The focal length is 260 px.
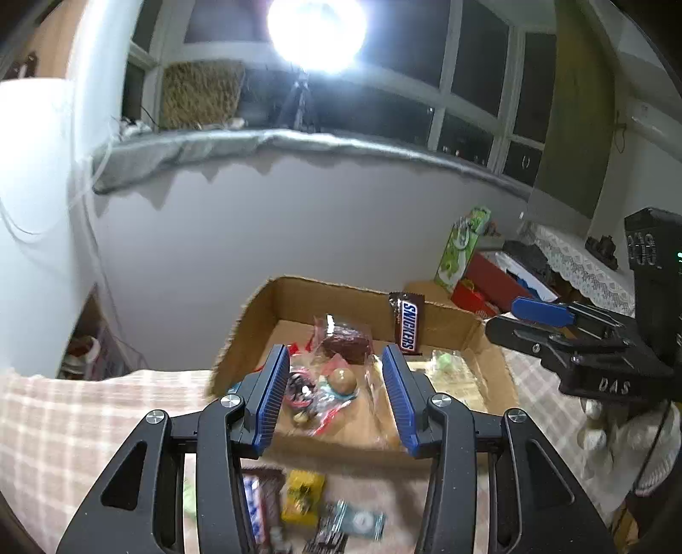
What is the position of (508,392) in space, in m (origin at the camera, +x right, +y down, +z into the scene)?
(0.164, 0.104, 0.195)

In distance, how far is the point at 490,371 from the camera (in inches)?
9.36

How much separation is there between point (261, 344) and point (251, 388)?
185 millimetres

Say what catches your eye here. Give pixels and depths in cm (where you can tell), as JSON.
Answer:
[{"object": "table", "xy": [64, 426]}, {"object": "wrapped brownie", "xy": [345, 345], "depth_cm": 26.4}, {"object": "yellow packet", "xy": [302, 496], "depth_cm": 14.9}, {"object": "open cardboard box", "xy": [255, 315], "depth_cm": 25.3}]

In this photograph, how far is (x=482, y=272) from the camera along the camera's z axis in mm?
756

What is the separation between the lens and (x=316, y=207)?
619 mm

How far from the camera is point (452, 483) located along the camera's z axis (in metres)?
0.044

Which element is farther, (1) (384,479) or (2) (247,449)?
(1) (384,479)

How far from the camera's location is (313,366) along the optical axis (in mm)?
260

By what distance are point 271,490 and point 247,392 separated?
4.89 inches

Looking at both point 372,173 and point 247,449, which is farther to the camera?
point 372,173

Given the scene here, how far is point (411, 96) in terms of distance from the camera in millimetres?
1202

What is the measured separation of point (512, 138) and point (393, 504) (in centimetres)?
231.5

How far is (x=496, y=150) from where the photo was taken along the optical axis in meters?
1.604

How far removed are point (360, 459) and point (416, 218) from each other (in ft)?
2.330

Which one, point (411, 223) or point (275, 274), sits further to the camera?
point (411, 223)

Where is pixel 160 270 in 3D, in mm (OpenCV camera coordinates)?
(-433, -34, 545)

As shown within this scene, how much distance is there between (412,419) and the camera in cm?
7.1
